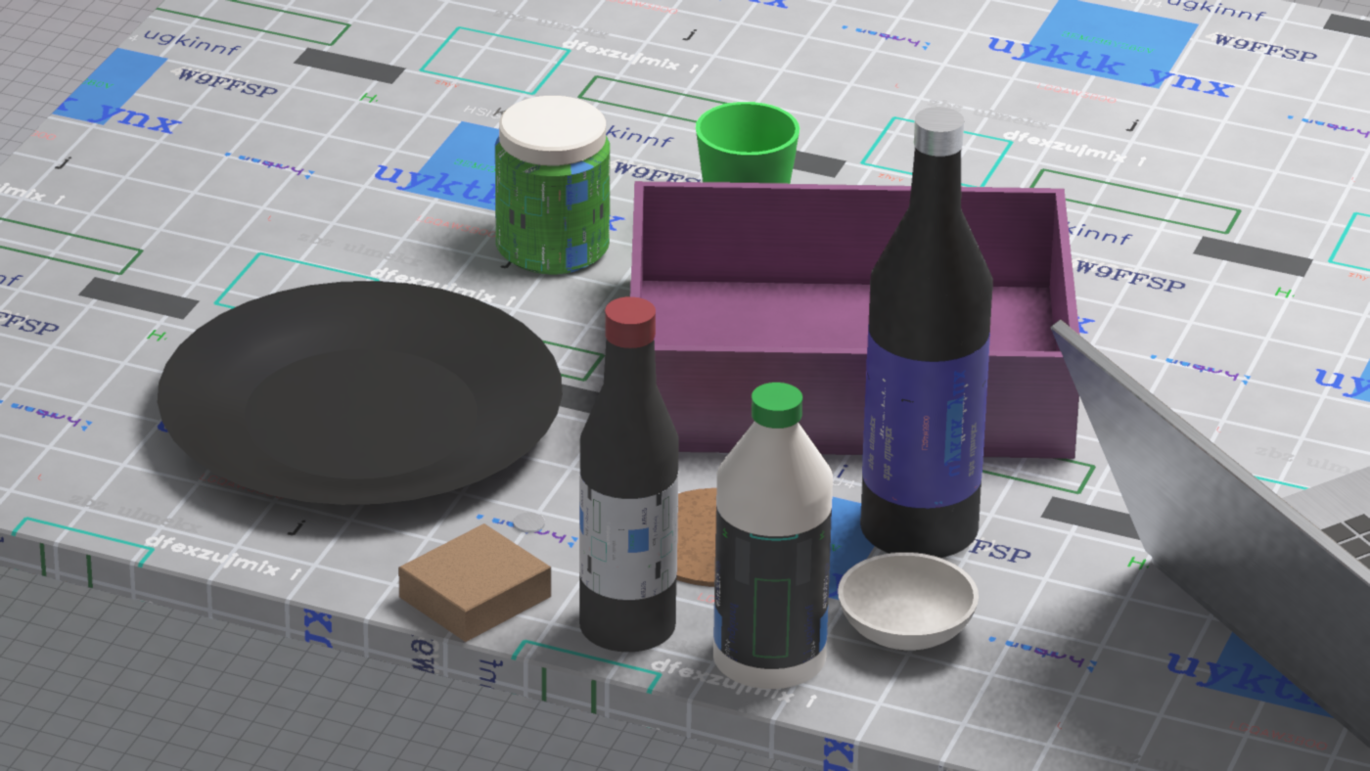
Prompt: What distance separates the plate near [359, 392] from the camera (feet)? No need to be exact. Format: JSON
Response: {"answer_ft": 11}

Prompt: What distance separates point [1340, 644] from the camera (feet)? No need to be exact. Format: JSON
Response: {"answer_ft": 9}

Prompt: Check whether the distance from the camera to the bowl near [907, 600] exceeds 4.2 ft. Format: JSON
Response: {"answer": true}

